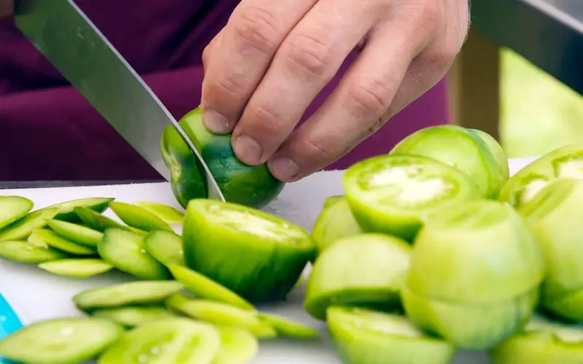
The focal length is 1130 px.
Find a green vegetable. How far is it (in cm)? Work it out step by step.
Position in the image: (474, 274)
Endpoints: (447, 338), (502, 203)
Apparent size = √((502 - 447)² + (338 - 203)²) = 146 px
Actual size ≈ 5.6 cm
Depth = focal length · actual size / apparent size = 1130 · 5.6 / 146 = 43.3 cm
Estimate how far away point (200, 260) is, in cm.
49.6
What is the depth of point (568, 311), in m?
0.460
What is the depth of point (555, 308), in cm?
46.2
